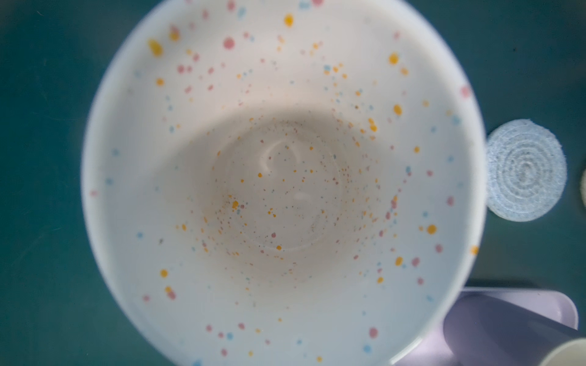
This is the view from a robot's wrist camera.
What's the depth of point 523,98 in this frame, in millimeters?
234 mm

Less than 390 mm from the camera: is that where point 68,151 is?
Yes

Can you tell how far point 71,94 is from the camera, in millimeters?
211 mm

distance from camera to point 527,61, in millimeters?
232 mm

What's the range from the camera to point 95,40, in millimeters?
209 mm

